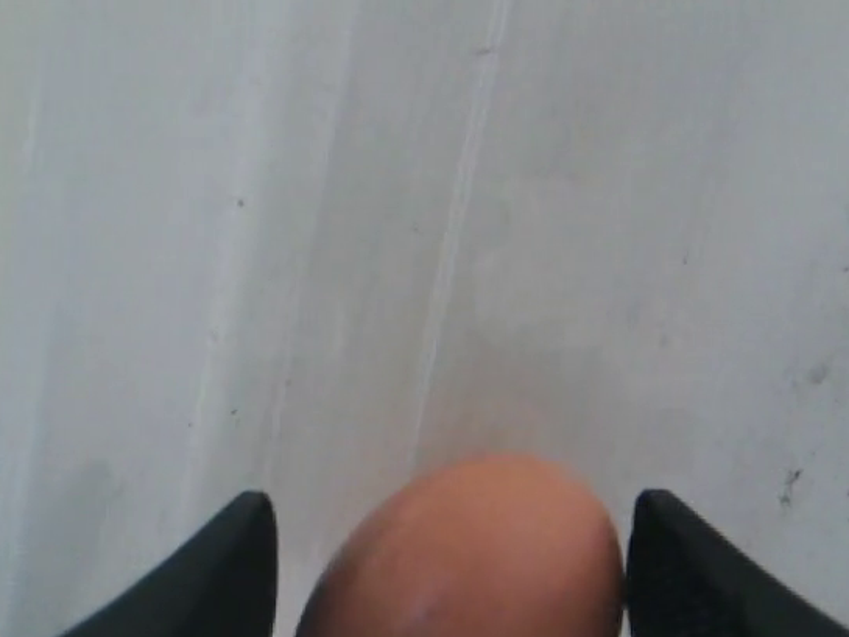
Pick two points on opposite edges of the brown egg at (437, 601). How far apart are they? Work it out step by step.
Physical span ≈ 4.4 cm
Edges: (310, 601), (620, 601)
Span in the image = 620 - 310 = 310 px
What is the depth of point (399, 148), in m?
0.134
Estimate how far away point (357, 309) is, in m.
0.137
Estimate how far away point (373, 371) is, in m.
0.138
